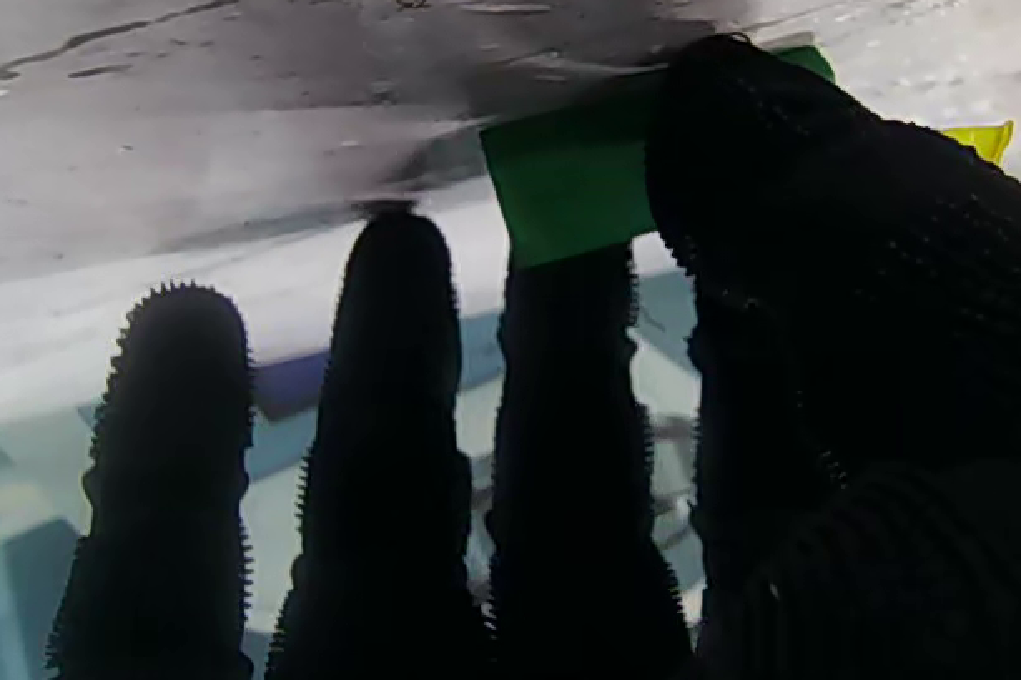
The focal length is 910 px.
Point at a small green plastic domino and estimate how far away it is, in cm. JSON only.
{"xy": [566, 185], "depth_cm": 9.7}
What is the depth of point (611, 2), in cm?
8.4
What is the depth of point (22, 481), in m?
0.468
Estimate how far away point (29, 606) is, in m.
0.450
